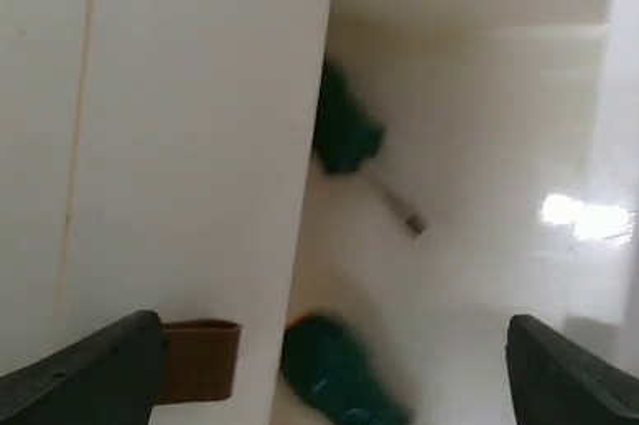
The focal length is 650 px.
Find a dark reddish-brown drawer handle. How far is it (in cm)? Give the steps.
Pixel: (203, 358)
Edges: (196, 402), (203, 320)
Size in the image = sqrt((203 - 196)^2 + (402 - 320)^2) = 82 px
Real size ≈ 2.2 cm
Depth = focal length * real size / size in the image = 650 * 2.2 / 82 = 17.4 cm
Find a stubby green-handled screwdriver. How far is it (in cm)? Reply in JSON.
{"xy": [343, 386], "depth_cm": 25.7}
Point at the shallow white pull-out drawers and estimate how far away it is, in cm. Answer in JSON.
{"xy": [475, 234], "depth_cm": 29.2}
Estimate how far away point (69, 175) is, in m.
0.140
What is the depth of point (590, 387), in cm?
9.8
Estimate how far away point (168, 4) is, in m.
0.153
